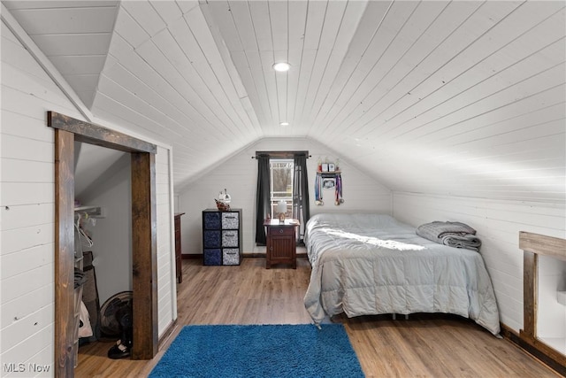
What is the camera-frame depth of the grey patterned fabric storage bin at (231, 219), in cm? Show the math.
Opposite edges: (221, 220), (239, 220)
Real span parallel to the image plane ≈ 28.2 cm
Span in the image = 239 - 221 = 18 px
Focal length ≈ 280 px
Distance = focal length × real span / span in the image = 280 × 28.2 / 18 = 438.7 cm
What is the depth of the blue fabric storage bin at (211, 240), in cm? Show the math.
Opposite edges: (212, 230), (212, 248)
Real span parallel to the image plane ≈ 28.7 cm
Span in the image = 248 - 230 = 18 px
Distance = focal length × real span / span in the image = 280 × 28.7 / 18 = 446.4 cm
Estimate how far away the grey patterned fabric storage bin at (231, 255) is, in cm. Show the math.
Opposite edges: (222, 256), (240, 256)
Real span parallel to the image plane ≈ 28.7 cm
Span in the image = 240 - 222 = 18 px
Distance = focal length × real span / span in the image = 280 × 28.7 / 18 = 446.4 cm
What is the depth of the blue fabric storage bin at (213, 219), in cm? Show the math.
Opposite edges: (212, 212), (212, 229)
Real span parallel to the image plane ≈ 27.8 cm
Span in the image = 229 - 212 = 17 px
Distance = focal length × real span / span in the image = 280 × 27.8 / 17 = 457.9 cm
